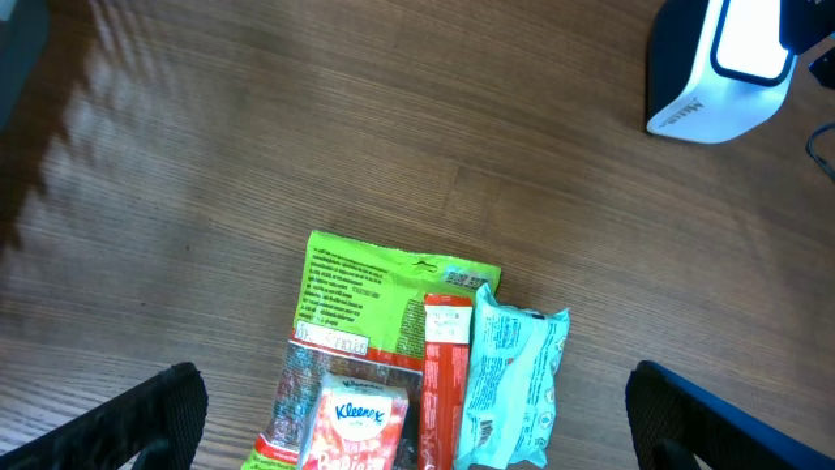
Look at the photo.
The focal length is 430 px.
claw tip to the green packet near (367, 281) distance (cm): 19.3
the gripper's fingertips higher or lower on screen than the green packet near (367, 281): lower
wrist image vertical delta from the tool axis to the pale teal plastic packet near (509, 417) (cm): down by 16.9
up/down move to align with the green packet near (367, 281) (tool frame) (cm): down by 8.1
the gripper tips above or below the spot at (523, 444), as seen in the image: above
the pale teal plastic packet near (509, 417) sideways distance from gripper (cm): right by 6.4
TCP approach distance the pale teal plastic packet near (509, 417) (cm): 13.7
